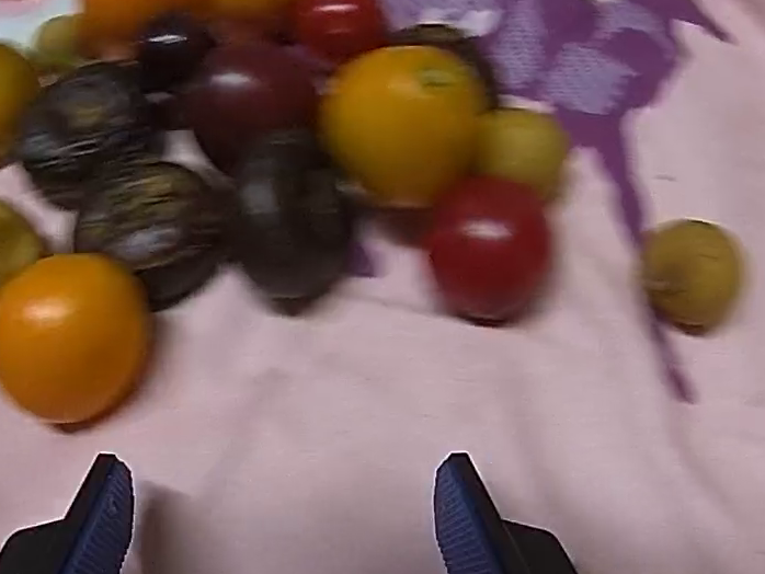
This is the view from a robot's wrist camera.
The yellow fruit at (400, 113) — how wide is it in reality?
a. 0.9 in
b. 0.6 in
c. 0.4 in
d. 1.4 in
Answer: d
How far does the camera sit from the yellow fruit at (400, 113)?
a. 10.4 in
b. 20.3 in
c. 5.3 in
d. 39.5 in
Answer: c
